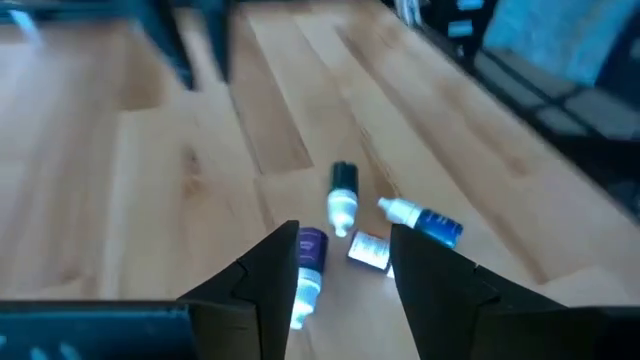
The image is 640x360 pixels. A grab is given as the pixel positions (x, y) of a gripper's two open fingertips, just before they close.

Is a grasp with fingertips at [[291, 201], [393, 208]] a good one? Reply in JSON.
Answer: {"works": false, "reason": "blocked"}

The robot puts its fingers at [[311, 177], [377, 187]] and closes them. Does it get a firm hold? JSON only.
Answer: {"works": true}

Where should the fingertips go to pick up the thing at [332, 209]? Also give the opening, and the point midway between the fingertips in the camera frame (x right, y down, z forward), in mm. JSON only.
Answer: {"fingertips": [[314, 204], [370, 199]], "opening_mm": 35, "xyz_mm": [13, 11, 204]}

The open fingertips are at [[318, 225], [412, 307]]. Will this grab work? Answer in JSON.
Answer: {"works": false, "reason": "blocked"}

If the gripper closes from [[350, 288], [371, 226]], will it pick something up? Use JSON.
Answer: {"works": true}

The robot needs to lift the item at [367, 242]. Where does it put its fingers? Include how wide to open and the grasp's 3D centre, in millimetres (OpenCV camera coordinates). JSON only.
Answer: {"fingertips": [[361, 287], [373, 230]], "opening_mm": 37, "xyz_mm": [25, 40, 179]}

